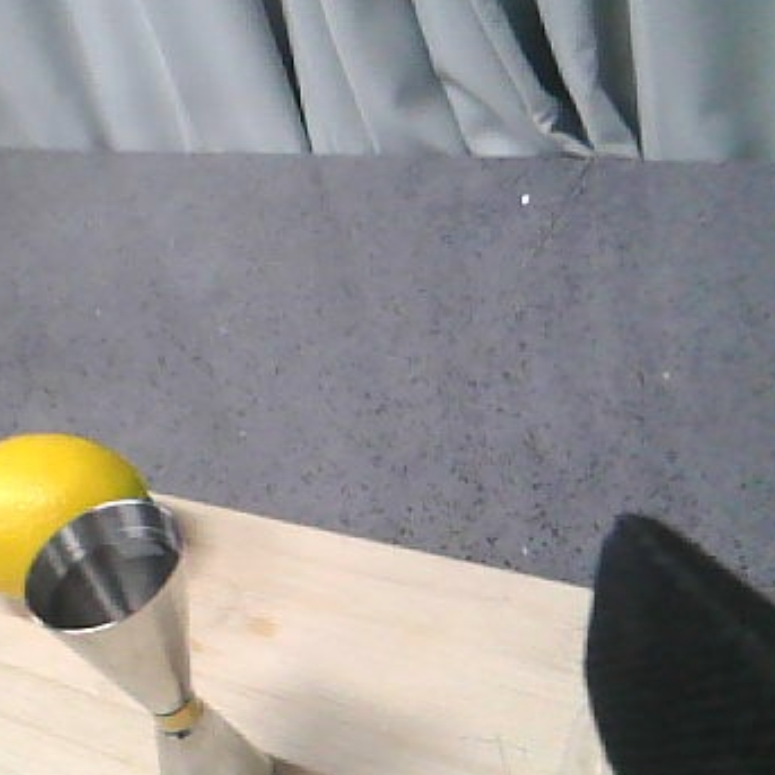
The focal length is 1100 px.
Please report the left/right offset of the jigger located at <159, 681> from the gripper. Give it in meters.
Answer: 0.03 to the left
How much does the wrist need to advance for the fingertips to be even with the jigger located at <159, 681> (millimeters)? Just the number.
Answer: 154
